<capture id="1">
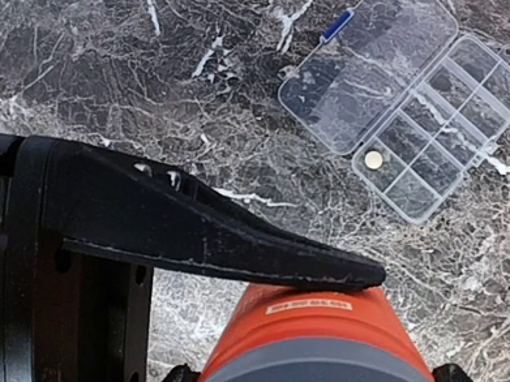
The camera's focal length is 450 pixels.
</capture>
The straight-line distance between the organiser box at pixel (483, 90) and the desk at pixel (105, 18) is 330 mm.
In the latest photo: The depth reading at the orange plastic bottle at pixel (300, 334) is 71 mm.
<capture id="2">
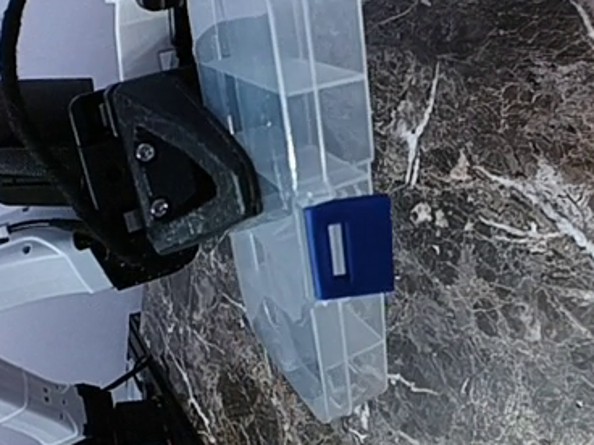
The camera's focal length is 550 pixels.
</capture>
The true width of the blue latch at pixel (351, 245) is 19 mm.
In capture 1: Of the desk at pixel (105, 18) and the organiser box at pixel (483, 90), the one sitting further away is the desk.
